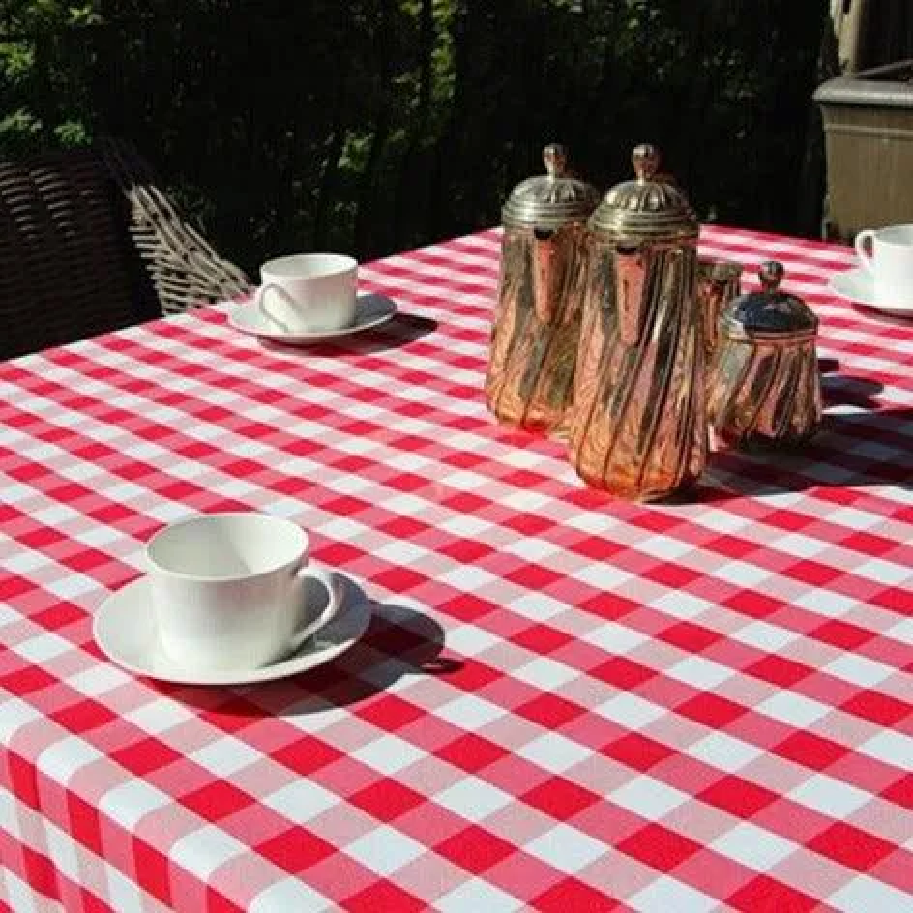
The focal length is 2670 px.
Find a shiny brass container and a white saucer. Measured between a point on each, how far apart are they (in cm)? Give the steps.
Shiny brass container: pixel (643, 343), depth ≈ 169.3 cm
White saucer: pixel (147, 658), depth ≈ 153.1 cm
Difference in the image plane ≈ 35.0 cm
Depth difference = 169.3 - 153.1 = 16.2 cm
Distance = √(difference in the image plane² + depth difference²) = √(35.0² + 16.2²) = 38.6 cm
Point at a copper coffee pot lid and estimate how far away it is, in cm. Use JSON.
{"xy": [645, 206], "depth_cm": 166.1}
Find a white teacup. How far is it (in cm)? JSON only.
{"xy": [235, 590], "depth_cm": 149.7}
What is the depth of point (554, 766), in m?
1.433
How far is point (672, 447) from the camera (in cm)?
172.6
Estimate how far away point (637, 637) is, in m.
1.563
